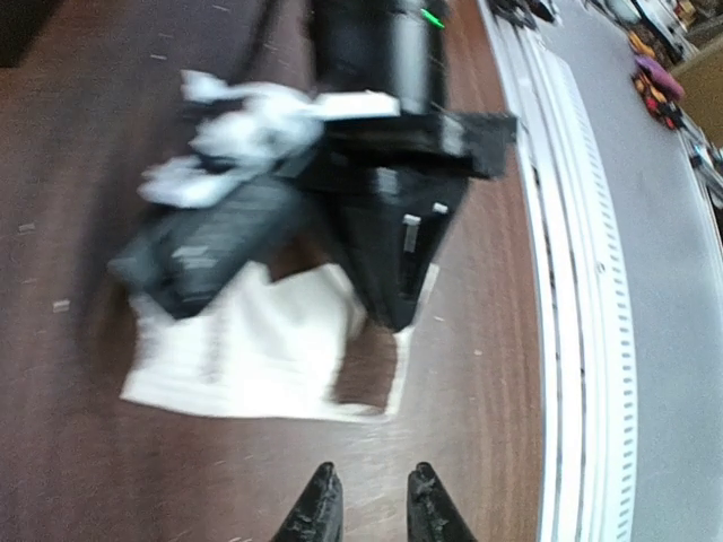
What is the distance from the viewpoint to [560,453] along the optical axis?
228mm

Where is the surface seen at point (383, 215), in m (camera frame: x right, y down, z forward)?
(0.004, -0.023, 0.130)

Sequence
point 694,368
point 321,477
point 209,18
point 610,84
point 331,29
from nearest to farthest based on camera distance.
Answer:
point 321,477
point 331,29
point 209,18
point 694,368
point 610,84

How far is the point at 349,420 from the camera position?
182 mm

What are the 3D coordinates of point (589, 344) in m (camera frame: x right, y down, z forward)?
(0.170, 0.049, 0.262)

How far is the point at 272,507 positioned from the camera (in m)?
0.156

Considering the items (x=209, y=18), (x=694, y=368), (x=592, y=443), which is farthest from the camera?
(x=694, y=368)

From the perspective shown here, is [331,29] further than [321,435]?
No

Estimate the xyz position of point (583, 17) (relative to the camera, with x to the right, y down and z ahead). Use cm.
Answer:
(37.0, -46.3, 48.3)

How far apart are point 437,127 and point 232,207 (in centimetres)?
6.1

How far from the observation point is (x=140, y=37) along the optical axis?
0.603 feet

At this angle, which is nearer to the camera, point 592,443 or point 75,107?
point 75,107

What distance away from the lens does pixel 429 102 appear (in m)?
0.127

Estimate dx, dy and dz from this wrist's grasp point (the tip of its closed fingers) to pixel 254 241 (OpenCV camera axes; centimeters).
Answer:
(-3.1, -6.4, 0.2)

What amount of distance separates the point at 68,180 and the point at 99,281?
0.061m

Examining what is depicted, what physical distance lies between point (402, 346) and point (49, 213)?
203 millimetres

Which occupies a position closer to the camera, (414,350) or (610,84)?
(414,350)

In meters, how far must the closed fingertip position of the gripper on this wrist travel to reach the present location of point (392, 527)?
0.113

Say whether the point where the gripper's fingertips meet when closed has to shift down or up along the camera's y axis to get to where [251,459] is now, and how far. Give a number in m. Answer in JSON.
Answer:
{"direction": "down", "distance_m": 0.030}

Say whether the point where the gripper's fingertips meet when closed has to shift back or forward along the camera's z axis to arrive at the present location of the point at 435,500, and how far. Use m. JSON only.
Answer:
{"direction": "back", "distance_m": 0.022}

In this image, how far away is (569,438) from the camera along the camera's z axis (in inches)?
9.21

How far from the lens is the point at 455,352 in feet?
0.705

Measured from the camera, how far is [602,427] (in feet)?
0.816

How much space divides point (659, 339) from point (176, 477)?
41.7 cm

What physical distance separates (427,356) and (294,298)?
8.0cm

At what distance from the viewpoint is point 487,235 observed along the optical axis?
24.7 cm

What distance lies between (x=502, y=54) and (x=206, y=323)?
36.2 centimetres
